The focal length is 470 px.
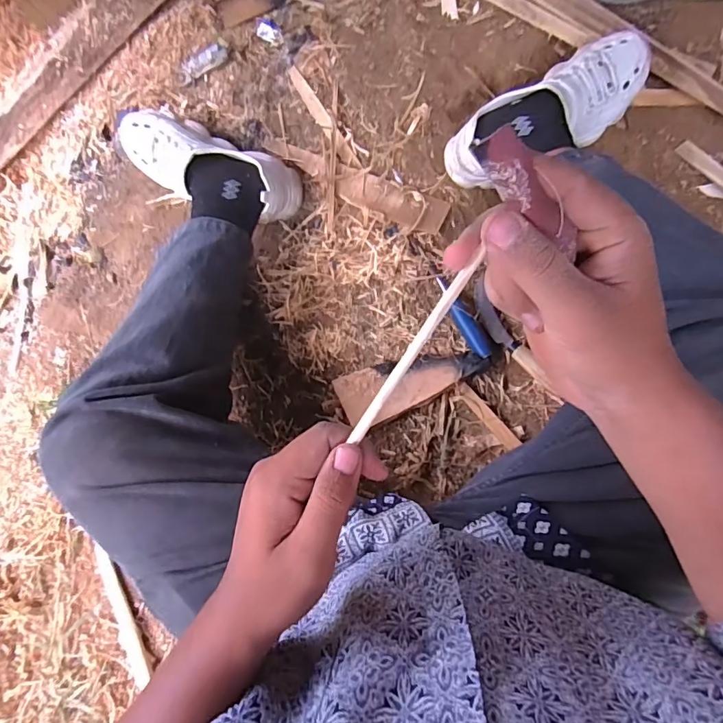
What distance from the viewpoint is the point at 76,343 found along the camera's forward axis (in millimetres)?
905

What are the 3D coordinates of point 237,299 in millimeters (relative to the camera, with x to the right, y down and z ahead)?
(-178, -89, 679)

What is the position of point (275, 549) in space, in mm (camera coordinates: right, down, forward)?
(-46, 100, 252)

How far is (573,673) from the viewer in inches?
10.73

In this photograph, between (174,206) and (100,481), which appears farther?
(174,206)

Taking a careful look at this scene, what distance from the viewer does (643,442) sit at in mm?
251

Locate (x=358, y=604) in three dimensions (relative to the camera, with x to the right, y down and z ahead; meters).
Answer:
(-0.002, 0.167, 0.325)

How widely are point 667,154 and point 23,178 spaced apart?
1.228 metres

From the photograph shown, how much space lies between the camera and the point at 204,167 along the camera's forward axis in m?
0.680

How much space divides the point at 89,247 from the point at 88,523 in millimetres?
632

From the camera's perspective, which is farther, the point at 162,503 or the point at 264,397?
the point at 264,397

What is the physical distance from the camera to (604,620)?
0.329 m

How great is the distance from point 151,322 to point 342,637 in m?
0.418

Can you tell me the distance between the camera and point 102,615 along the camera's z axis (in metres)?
0.740

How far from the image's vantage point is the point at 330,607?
369mm

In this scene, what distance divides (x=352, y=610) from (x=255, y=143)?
73.1 centimetres

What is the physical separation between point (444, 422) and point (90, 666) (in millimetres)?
653

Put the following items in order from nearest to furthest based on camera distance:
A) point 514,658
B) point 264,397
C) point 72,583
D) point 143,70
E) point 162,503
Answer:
point 514,658, point 162,503, point 264,397, point 72,583, point 143,70

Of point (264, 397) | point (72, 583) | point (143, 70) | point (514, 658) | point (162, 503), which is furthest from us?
point (143, 70)

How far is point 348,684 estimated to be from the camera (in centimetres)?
26.8

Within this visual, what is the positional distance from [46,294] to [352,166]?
67.7cm

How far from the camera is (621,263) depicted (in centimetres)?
22.1

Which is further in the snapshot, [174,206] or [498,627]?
[174,206]
